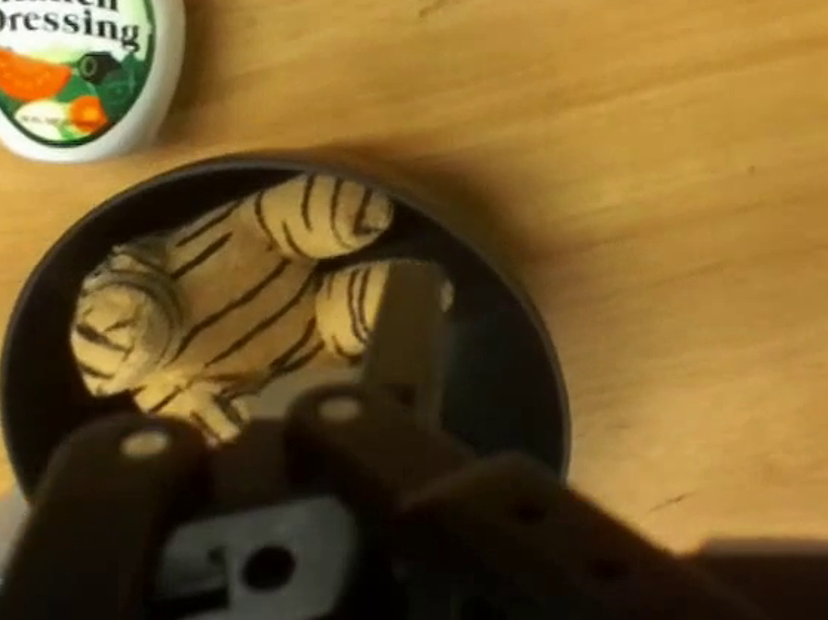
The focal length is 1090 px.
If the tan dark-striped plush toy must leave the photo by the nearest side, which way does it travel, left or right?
left
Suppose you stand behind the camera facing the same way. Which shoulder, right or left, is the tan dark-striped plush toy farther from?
right
